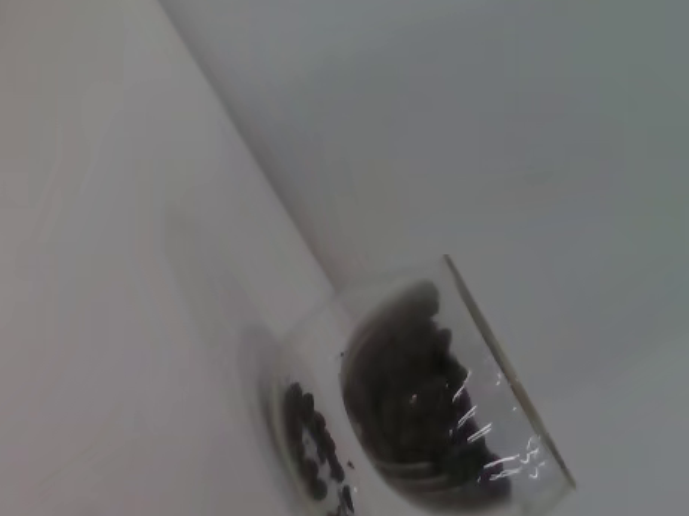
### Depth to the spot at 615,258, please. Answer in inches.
Approx. 23.7 inches.

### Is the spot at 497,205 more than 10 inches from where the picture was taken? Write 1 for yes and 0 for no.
1

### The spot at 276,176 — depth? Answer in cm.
Approx. 56.7 centimetres.

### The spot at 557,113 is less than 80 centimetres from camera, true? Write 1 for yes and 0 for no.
1

